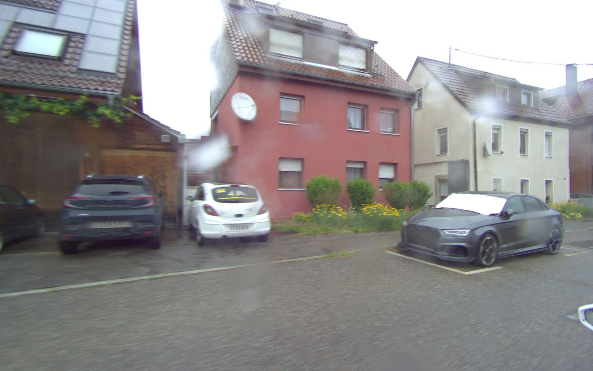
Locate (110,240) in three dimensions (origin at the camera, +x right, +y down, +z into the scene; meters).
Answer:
(-3.58, 0.97, 5.78)

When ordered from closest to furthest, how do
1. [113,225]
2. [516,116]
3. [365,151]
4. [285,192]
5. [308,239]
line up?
[113,225] < [308,239] < [285,192] < [365,151] < [516,116]

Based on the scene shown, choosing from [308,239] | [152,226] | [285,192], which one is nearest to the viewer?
[152,226]

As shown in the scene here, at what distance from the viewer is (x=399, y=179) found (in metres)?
12.6

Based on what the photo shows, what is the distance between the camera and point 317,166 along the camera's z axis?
12.2 m

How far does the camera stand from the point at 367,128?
13202mm

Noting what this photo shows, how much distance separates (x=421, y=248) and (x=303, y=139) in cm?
692

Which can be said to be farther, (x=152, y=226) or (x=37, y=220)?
(x=37, y=220)

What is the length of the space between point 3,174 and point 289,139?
861 centimetres

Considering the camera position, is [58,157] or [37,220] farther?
[58,157]

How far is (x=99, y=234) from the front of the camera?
5732 millimetres

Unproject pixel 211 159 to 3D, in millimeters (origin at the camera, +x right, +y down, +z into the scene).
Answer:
(-4595, -1416, 15973)

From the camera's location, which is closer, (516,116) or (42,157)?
(42,157)

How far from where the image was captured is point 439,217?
6.04 meters

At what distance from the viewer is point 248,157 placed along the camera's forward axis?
36.2ft

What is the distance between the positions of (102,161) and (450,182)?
52.4 feet

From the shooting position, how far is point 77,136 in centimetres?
900

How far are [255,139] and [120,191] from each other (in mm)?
5819

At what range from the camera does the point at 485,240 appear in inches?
239

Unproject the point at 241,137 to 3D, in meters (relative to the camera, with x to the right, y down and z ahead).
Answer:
(-2.06, -1.73, 10.93)

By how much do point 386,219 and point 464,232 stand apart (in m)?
3.97

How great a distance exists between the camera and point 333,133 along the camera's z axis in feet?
40.9

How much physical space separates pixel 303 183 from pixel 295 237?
126 inches
